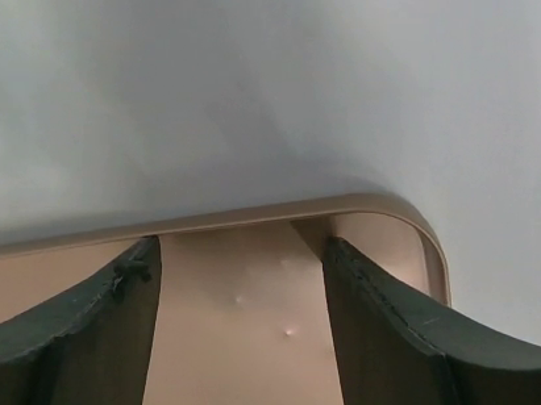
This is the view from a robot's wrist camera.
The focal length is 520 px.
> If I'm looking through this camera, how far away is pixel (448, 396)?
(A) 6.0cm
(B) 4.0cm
A
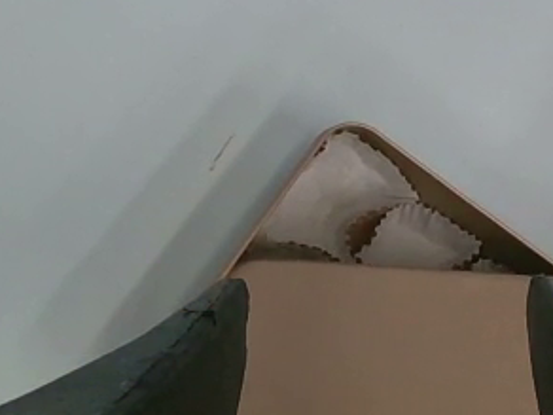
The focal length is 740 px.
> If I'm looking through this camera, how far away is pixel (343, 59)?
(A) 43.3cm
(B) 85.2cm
A
